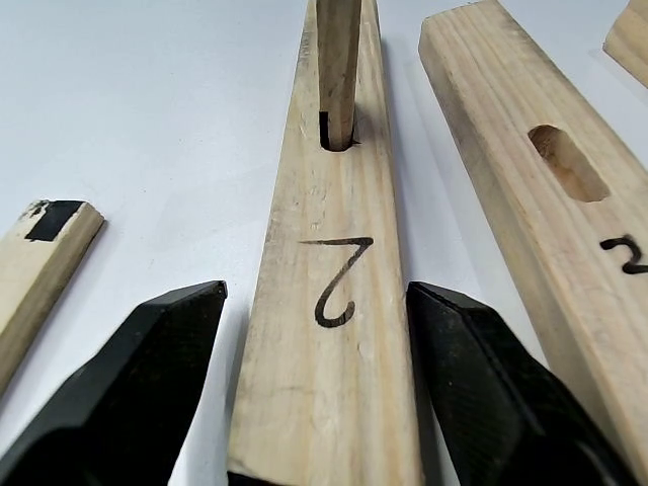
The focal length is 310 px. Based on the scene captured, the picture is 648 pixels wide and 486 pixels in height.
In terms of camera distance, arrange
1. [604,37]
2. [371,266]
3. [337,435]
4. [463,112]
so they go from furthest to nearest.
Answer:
[604,37], [463,112], [371,266], [337,435]

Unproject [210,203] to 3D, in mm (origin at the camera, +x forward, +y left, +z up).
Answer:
(127, 47, 26)

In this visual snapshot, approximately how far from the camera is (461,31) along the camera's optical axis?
0.460 feet

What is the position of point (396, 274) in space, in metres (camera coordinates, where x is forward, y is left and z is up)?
(0.084, -0.020, -0.003)

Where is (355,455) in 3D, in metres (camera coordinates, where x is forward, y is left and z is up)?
(0.061, -0.006, -0.038)

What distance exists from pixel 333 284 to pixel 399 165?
0.073 meters

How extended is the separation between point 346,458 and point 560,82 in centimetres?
14.4

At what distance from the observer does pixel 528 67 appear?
12.0cm

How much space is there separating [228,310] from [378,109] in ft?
0.303

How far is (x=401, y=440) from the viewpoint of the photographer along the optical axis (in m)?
0.062

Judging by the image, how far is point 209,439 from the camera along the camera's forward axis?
8.5cm

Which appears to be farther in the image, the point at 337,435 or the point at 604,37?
the point at 604,37

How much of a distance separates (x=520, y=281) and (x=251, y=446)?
0.286 ft

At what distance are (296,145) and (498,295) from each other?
8.5 centimetres

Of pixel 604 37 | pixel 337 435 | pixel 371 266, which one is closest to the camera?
pixel 337 435

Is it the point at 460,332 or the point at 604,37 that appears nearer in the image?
the point at 460,332

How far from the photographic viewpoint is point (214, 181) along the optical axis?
13.3 centimetres

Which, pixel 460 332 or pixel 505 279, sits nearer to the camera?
pixel 460 332

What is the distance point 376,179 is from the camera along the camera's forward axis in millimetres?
100

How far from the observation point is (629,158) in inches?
3.64

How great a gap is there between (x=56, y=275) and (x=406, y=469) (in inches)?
4.97

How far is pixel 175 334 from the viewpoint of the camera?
6.8 centimetres

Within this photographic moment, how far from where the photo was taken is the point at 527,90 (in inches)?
4.48
